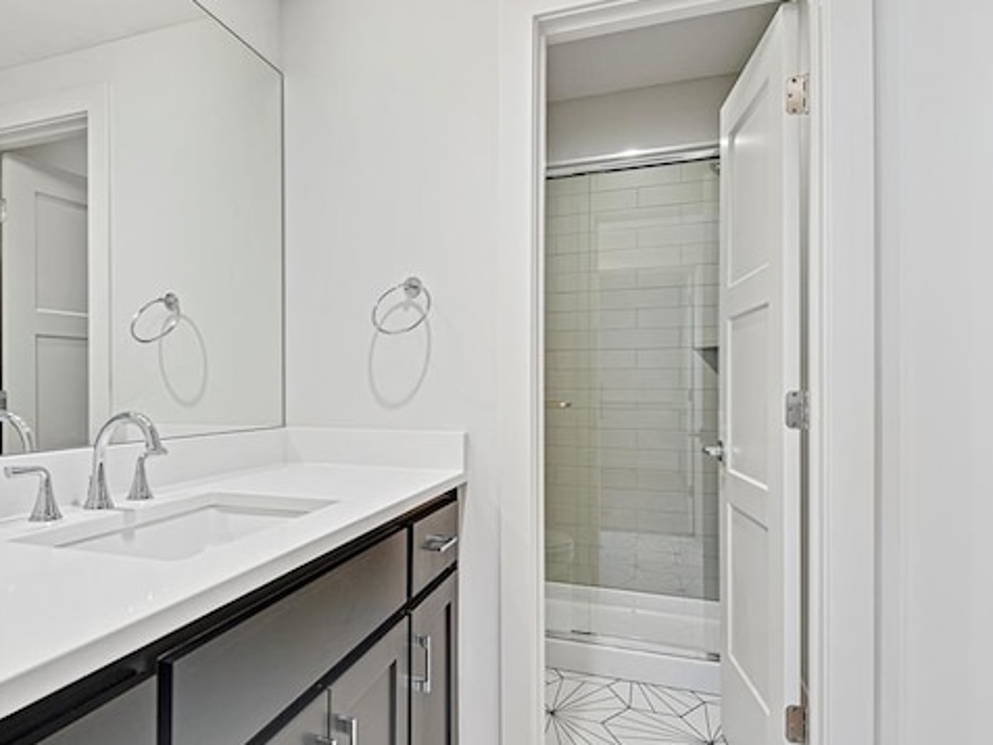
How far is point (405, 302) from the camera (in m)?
1.822
